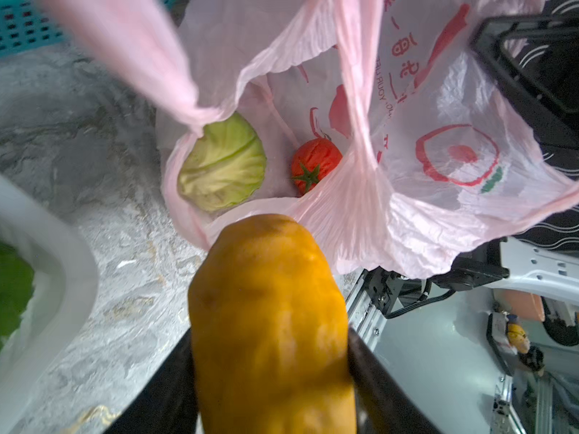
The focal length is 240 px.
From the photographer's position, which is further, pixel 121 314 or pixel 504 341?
pixel 504 341

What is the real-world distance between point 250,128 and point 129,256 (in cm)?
16.8

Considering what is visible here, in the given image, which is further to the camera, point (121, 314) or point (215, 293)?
point (121, 314)

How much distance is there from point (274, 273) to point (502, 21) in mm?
179

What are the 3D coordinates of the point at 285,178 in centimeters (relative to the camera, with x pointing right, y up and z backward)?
(-0.8, 5.4, -35.1)

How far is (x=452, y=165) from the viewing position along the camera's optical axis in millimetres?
170

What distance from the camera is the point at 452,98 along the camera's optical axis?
0.537ft

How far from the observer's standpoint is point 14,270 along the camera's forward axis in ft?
0.481

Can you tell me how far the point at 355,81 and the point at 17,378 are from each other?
19.8 cm

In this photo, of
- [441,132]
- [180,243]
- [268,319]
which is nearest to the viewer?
[268,319]

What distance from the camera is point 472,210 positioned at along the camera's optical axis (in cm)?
15.9

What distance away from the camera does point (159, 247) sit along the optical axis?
242 mm

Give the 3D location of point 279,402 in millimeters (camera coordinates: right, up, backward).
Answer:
(-3, -47, -69)

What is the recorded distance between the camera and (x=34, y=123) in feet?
0.633

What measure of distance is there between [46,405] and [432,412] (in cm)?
57.1

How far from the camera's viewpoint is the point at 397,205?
0.139 meters

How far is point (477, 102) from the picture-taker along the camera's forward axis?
0.519 feet

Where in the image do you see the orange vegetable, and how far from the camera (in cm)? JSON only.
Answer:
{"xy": [267, 300], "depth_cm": 7.4}
